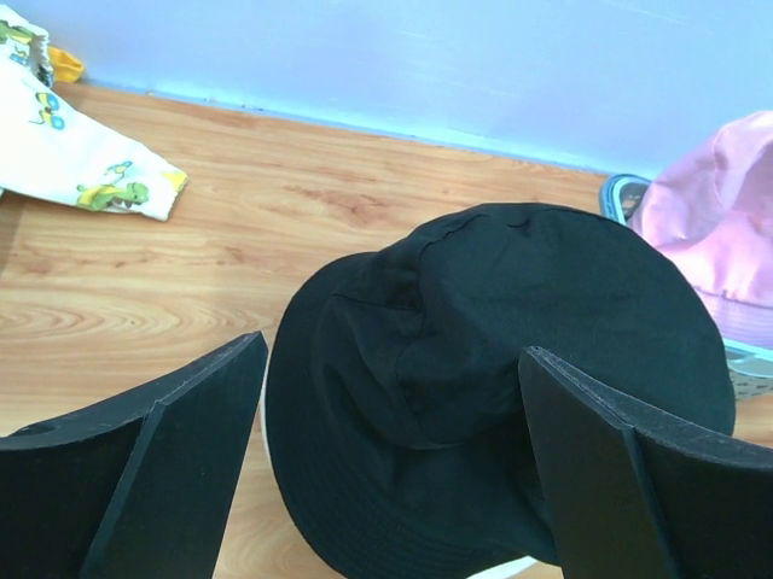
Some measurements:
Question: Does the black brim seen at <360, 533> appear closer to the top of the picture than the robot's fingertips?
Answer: no

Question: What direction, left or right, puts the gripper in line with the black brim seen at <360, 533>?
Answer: left

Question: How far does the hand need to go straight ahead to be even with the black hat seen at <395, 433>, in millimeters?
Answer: 7 millimeters

